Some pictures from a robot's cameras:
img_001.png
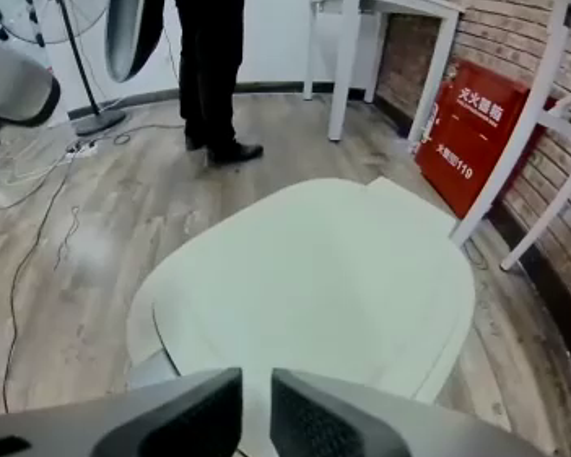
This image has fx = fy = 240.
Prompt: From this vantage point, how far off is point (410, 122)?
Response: 4.6 ft.

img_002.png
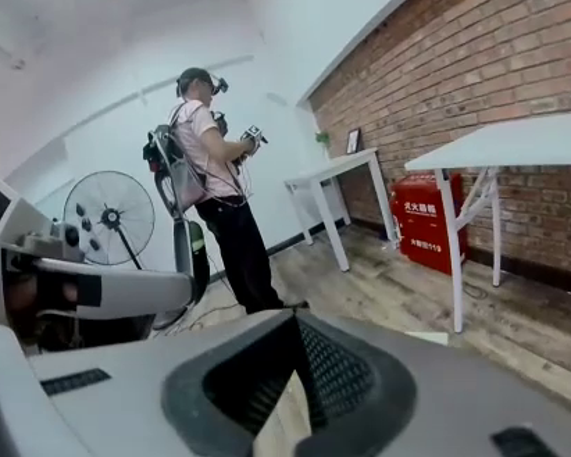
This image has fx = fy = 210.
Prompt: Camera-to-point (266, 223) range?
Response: Roughly 7.3 ft.

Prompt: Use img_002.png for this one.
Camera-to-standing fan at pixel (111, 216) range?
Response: About 4.7 ft.

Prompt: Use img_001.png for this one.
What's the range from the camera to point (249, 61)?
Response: I'd estimate 5.5 ft.

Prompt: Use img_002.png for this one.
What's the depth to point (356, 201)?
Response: 6.5 ft or so.

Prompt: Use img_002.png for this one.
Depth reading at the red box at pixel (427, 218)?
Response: I'd estimate 3.2 ft.

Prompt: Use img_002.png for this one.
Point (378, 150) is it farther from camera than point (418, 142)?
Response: Yes

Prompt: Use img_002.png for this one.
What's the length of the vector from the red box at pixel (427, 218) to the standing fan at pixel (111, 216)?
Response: It comes to 7.3 ft.

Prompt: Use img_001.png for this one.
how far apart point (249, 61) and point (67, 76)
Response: About 5.0 ft apart.

